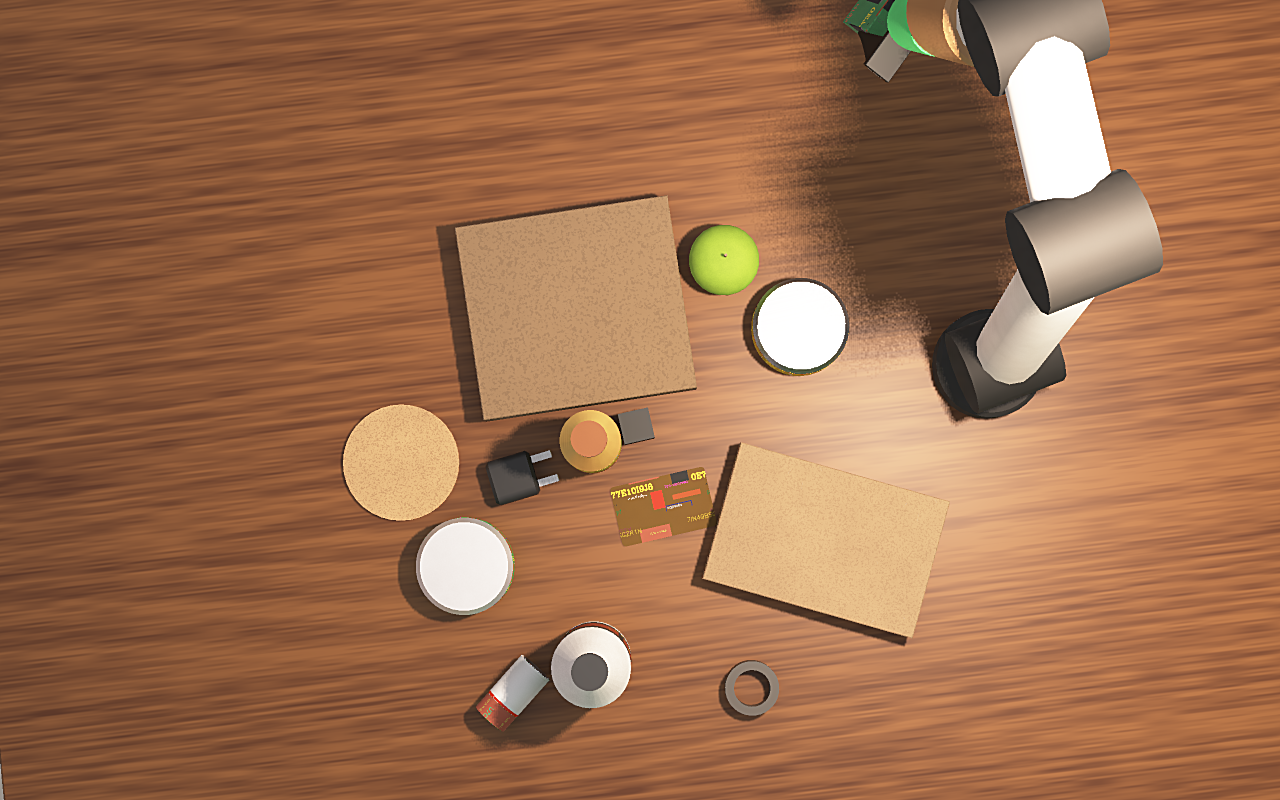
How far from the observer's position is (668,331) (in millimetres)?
1894

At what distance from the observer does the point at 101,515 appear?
1.920 m

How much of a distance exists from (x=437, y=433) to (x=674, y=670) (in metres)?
0.297

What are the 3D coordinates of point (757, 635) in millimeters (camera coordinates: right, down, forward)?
(104, 209, 1915)

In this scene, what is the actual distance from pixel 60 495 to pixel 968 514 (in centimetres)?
80.8

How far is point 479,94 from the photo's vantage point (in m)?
1.941

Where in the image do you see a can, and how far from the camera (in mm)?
(465,566), 1883 mm

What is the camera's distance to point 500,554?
188.4 cm

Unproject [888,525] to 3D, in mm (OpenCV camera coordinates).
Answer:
(217, 110, 1887)

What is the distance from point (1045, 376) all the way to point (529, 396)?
1.459 ft

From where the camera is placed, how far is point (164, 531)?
1920 mm

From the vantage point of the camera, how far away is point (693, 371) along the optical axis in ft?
6.209

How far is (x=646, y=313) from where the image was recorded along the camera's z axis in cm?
189.5

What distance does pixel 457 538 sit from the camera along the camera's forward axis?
1.884 meters

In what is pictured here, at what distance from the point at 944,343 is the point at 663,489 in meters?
0.279
